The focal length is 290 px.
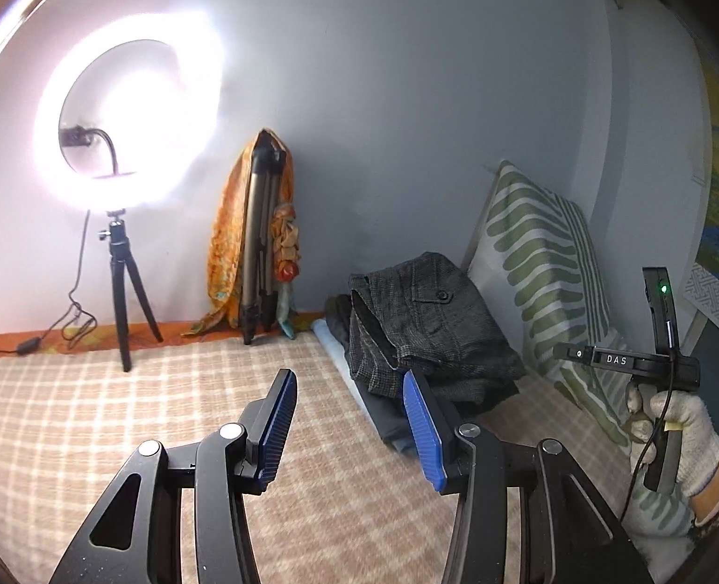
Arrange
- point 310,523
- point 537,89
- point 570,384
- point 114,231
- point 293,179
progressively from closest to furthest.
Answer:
point 310,523
point 114,231
point 293,179
point 570,384
point 537,89

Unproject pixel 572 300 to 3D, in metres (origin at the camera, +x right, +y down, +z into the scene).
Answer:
(0.534, 0.017, 0.575)

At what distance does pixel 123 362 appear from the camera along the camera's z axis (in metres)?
0.292

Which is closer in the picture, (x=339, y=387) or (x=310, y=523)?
(x=310, y=523)

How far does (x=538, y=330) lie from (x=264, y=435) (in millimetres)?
624

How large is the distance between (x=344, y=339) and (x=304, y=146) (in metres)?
0.298

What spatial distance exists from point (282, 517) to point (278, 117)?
0.494 metres

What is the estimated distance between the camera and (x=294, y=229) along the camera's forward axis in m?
0.402

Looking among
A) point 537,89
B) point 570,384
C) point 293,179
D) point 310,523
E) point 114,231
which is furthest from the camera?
point 537,89

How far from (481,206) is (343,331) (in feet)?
1.556

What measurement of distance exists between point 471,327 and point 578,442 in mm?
306

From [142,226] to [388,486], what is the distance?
0.475 m

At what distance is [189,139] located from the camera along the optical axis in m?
0.279

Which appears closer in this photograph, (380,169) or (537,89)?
(380,169)

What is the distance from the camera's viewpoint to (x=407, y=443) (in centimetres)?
29.5

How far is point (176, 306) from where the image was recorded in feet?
1.367

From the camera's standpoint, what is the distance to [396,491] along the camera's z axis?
251 mm

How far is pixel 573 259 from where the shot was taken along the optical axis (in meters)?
0.642

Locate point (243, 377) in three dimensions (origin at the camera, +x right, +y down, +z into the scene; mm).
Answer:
(-158, 117, 356)

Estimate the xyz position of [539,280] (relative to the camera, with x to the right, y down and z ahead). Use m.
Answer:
(0.395, -0.027, 0.540)

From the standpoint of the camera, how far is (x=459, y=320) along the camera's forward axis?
385 mm

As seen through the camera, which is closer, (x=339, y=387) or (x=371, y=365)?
(x=371, y=365)

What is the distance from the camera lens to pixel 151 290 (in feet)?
1.248
